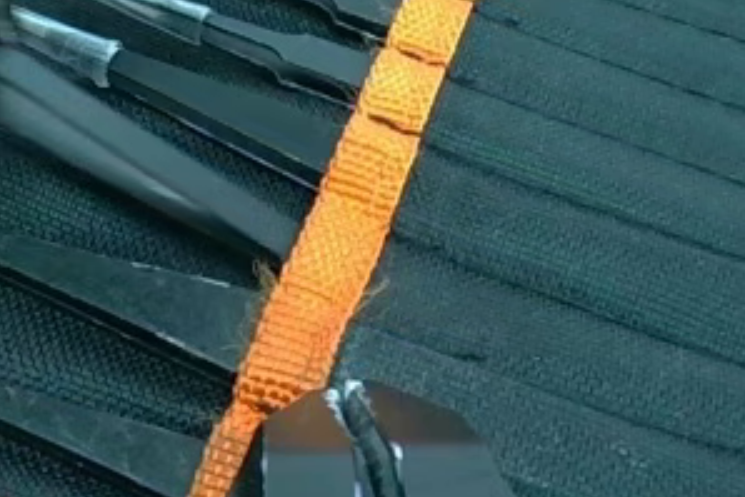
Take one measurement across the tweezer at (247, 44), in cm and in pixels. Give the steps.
Actual size ≈ 4.3 cm
Edge pixels: (97, 1), (364, 79)
Size in the image = √((364 − 97)² + (79 − 1)²) = 278 px
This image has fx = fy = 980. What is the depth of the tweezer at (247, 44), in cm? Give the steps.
Distance = focal length × actual size ÷ size in the image = 980 × 4.3 ÷ 278 = 15.2 cm
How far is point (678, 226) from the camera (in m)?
0.131
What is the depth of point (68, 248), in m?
0.119
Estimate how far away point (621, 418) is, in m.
0.114
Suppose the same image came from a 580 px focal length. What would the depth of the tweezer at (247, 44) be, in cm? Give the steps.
Distance = focal length × actual size ÷ size in the image = 580 × 4.3 ÷ 278 = 9.0 cm
